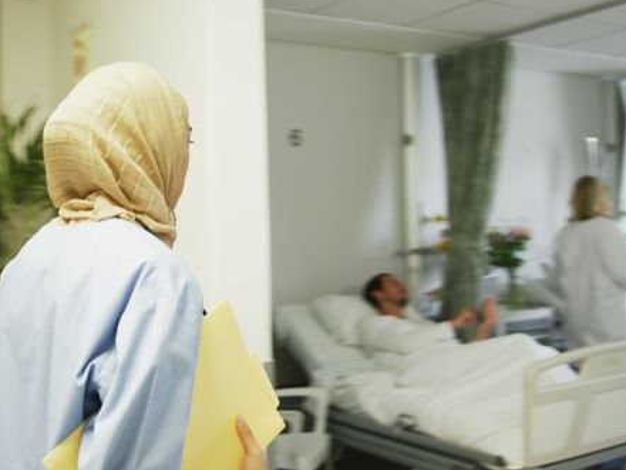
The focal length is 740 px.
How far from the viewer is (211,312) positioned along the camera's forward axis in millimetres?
1139

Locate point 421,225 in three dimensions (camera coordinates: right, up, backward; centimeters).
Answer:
(83, 7, -563)

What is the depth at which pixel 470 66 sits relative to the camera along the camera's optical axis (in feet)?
17.3

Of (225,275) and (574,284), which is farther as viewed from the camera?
(574,284)

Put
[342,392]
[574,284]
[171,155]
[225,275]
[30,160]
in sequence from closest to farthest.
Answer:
[171,155] → [225,275] → [30,160] → [342,392] → [574,284]

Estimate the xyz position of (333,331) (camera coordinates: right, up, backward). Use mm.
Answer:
(123, -573, -4391)

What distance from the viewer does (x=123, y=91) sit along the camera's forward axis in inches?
46.2

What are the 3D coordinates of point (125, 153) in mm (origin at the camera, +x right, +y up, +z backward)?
(-292, 128, -1149)

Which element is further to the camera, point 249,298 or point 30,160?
point 30,160

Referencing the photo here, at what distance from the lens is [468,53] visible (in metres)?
5.30

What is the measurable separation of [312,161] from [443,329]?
5.54ft

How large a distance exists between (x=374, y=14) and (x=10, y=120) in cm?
220

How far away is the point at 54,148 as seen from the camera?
1.16m

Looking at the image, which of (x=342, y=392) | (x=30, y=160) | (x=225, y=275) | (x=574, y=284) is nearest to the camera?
(x=225, y=275)

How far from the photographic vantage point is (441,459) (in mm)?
2964

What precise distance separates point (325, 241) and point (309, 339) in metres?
1.11

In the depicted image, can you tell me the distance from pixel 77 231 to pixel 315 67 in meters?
4.20

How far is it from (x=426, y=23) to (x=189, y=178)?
282cm

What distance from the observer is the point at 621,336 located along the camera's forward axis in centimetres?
452

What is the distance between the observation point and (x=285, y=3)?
416 centimetres

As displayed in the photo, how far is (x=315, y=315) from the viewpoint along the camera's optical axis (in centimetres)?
459

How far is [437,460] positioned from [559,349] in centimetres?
276

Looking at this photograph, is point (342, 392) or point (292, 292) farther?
point (292, 292)
